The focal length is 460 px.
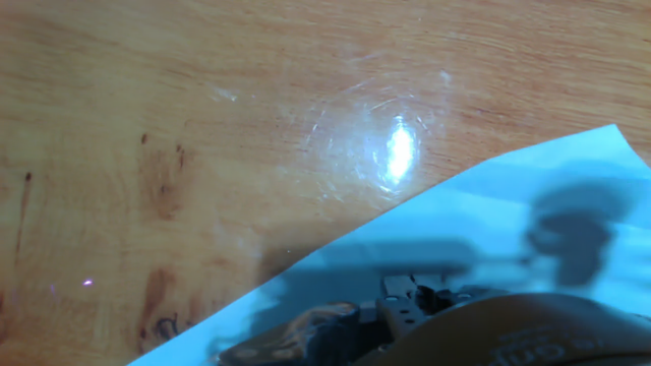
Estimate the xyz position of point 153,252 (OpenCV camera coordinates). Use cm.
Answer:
(-9.5, 3.5, 24.5)

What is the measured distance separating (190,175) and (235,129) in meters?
0.03

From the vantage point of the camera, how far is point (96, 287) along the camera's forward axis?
0.803ft

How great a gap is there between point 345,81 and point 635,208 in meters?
0.17

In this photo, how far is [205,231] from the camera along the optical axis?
0.805 feet

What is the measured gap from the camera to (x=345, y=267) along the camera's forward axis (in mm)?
242

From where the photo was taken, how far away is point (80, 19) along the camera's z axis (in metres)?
0.25

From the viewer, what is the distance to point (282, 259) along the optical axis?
0.801ft

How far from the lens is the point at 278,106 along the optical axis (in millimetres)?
247

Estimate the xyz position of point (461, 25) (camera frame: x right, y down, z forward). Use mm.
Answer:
(69, -86, 248)

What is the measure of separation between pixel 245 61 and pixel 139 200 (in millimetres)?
94

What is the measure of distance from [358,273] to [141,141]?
0.14 m

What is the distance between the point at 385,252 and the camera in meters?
0.24

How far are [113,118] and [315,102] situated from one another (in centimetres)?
10.9

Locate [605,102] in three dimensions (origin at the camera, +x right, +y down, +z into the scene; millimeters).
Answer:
(145, -44, 245)

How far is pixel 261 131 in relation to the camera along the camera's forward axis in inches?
9.72

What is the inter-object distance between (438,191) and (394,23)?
0.306 ft

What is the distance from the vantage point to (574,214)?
0.24 metres
